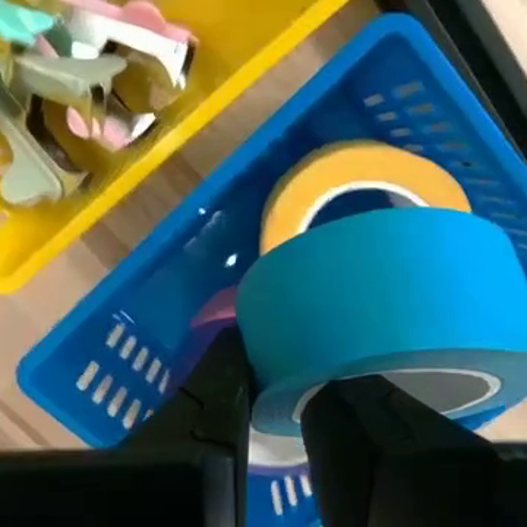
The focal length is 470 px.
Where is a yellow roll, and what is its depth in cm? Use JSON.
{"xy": [363, 185], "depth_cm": 12.3}
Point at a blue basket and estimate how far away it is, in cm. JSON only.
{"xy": [517, 220], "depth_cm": 12.9}
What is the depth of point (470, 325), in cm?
7.3
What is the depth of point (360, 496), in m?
0.064
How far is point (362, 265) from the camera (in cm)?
7.7
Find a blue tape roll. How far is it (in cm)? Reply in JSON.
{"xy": [393, 299], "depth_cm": 7.4}
